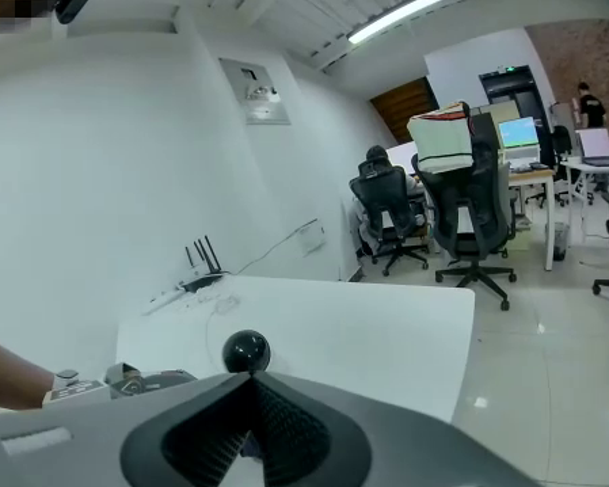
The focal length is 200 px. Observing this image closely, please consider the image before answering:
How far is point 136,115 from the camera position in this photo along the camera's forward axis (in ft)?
2.901

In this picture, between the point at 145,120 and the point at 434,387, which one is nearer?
the point at 434,387

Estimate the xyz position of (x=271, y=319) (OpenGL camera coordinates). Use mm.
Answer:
(-73, -179, -459)

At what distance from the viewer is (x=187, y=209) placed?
1097 mm

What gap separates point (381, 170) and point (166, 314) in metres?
1.867

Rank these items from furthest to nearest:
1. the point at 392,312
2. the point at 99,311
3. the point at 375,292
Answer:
the point at 99,311
the point at 375,292
the point at 392,312

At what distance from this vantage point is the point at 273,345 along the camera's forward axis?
0.364m

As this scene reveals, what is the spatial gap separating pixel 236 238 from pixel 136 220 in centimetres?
64.4

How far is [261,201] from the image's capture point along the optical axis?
1333mm

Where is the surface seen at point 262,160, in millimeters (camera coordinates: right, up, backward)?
(-258, 549, -1307)

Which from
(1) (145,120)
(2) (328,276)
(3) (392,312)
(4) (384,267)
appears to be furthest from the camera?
(4) (384,267)

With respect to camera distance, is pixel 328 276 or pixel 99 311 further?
pixel 328 276

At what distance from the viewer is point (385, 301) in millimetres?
403

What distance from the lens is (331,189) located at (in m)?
1.901

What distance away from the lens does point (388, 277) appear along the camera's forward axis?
1.993 meters

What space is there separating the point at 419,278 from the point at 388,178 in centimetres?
89.8

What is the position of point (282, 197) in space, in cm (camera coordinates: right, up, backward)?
(-14.2, 31.7, -140.6)

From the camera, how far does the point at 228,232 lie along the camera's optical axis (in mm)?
1294

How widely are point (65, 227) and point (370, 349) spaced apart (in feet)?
4.181

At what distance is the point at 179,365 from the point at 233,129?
137.3 centimetres

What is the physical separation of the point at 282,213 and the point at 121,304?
1.115 metres

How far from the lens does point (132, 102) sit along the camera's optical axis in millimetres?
864
